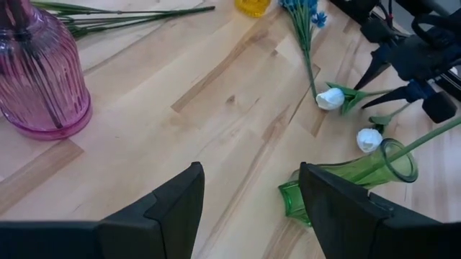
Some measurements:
- how far from the vase at pixel 45,101 are the gripper tips right now
I need it in cm. No need to be exact. Spell it out.
- Seventeen centimetres.
